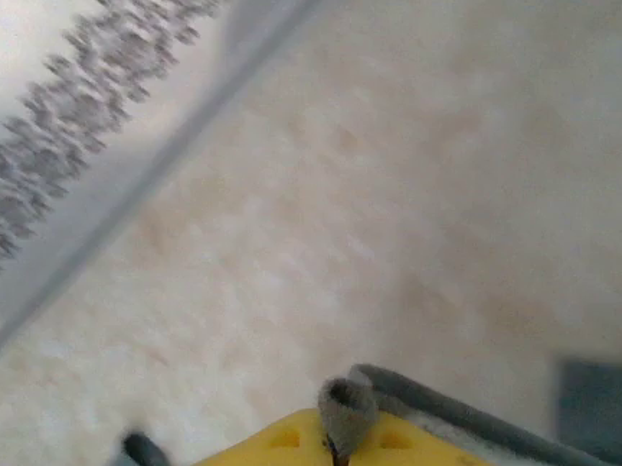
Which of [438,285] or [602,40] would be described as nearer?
[602,40]

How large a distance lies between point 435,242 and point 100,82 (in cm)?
25.1

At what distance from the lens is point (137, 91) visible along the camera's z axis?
40.5 centimetres

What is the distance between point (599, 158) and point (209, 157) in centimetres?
26.6

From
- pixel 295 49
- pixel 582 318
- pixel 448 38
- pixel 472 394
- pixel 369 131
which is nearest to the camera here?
pixel 582 318

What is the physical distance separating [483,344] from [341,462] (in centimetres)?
21.6

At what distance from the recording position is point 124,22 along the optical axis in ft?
1.164

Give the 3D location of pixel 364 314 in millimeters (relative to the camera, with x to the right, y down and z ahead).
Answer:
(31, 46, 319)

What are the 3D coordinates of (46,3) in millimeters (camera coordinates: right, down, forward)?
(-150, -130, 326)

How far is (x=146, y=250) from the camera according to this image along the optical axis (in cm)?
45.4

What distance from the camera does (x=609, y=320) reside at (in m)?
0.238

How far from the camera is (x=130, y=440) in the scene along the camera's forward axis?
441 millimetres

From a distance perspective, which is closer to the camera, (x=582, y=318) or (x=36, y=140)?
(x=582, y=318)

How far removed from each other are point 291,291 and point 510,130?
0.531 ft

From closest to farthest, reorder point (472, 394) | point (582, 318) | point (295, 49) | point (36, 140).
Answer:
point (582, 318) < point (472, 394) < point (295, 49) < point (36, 140)

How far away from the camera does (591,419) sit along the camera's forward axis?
9.41 inches

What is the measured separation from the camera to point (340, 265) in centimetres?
33.3

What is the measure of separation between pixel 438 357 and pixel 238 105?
0.742ft

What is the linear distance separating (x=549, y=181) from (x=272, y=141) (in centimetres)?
18.5

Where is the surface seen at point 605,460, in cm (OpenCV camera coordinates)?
(12.4, 9.6, 23.0)

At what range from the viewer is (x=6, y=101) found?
0.373 m

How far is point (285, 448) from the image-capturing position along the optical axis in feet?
0.258
